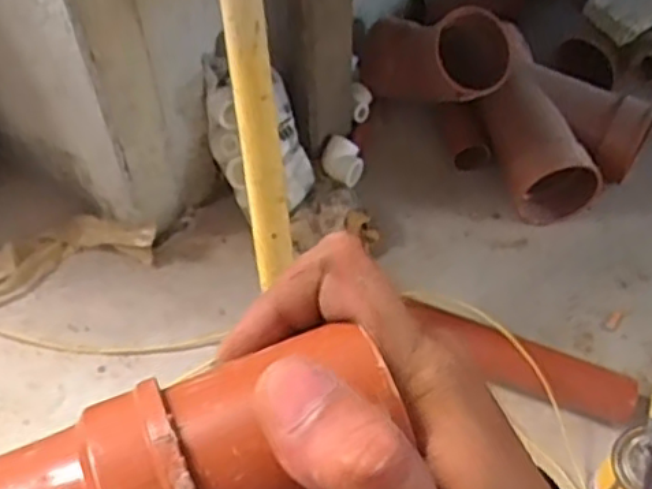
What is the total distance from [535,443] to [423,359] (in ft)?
2.466

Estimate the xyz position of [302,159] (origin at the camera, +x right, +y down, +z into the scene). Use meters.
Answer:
(-0.031, -0.114, 1.036)

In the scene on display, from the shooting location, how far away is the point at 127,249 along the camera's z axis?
1025mm

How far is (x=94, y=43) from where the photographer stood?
31.28 inches

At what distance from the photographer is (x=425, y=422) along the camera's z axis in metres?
0.198

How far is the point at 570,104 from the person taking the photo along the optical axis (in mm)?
1068

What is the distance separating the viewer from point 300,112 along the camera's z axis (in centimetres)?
103.1

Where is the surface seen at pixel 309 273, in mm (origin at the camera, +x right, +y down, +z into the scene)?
(-4, 8, 216)

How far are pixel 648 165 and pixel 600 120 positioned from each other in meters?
0.120

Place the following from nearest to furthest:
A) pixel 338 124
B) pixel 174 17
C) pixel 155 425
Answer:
1. pixel 155 425
2. pixel 174 17
3. pixel 338 124

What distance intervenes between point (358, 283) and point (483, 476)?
0.060 metres

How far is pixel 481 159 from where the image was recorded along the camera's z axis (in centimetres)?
109.7

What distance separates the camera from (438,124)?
3.684 ft

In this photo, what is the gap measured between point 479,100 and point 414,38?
0.411 feet

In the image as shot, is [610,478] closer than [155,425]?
No

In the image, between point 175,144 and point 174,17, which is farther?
point 175,144

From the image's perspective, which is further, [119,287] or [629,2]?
[629,2]

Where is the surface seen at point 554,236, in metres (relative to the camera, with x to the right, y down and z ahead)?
(0.311, -0.010, 1.045)

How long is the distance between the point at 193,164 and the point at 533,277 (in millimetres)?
475

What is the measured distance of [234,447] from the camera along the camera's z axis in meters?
0.187

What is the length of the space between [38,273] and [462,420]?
0.902m

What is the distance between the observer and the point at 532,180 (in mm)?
1037

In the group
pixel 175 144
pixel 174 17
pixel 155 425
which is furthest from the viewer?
pixel 175 144
